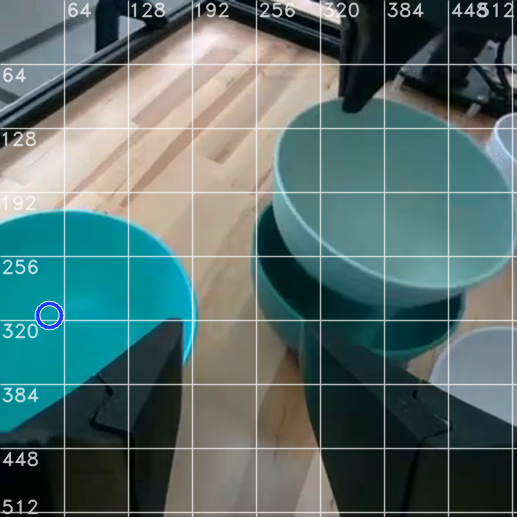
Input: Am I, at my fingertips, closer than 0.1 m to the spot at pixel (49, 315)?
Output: Nope.
